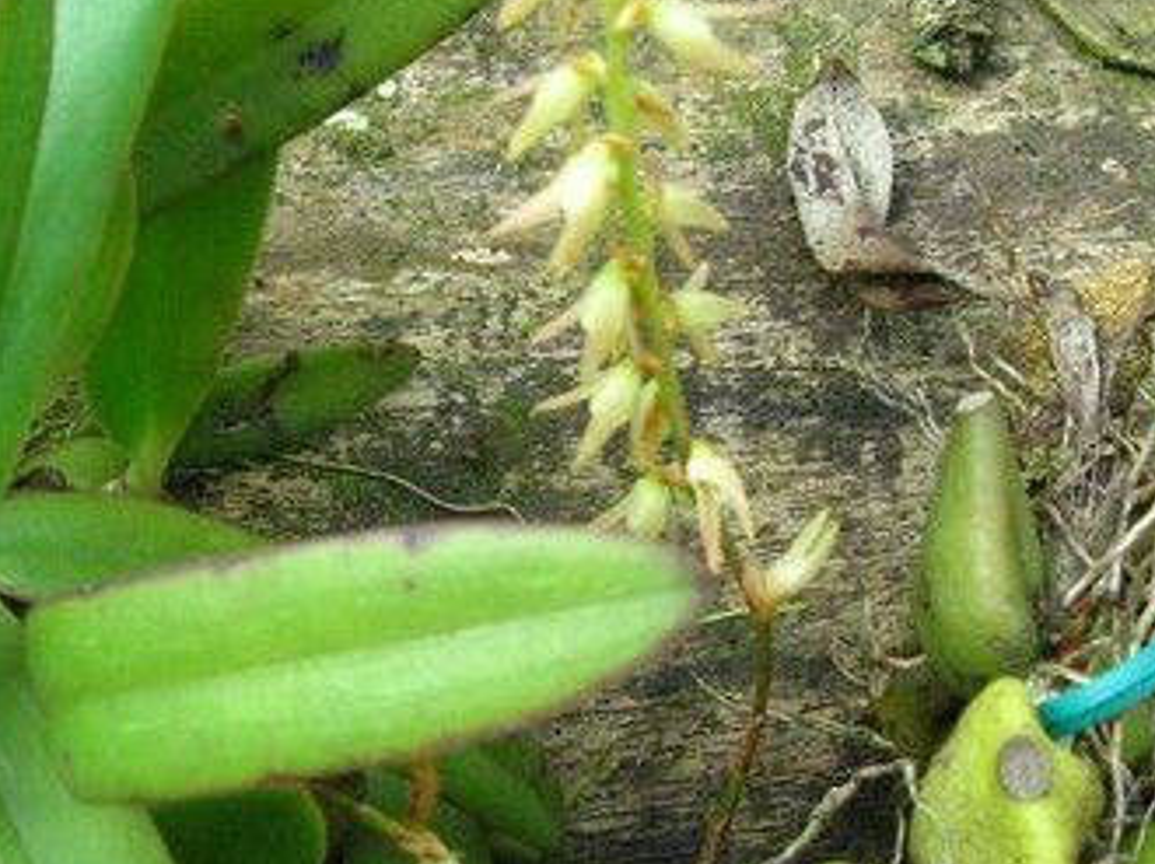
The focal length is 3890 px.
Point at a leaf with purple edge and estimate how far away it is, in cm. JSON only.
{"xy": [341, 652], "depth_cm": 22.6}
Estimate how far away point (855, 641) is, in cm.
29.7
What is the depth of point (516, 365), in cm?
31.3
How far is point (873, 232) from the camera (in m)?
0.315
